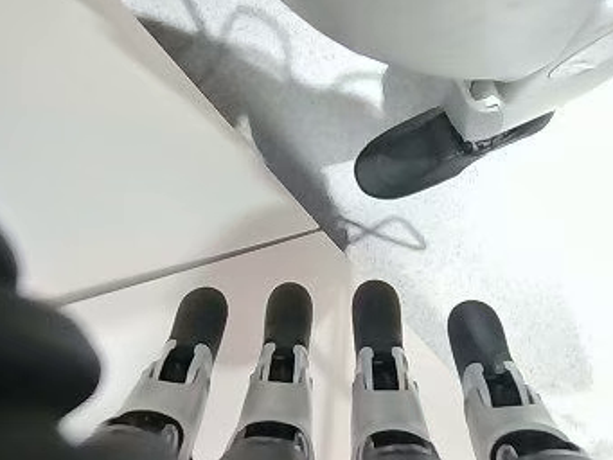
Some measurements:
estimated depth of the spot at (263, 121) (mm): 539
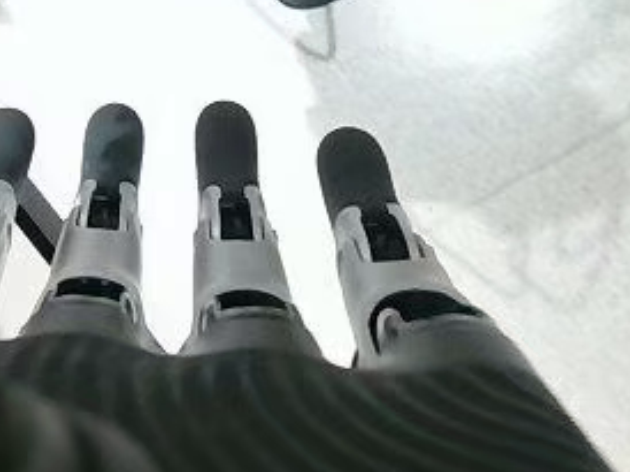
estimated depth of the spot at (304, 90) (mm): 577
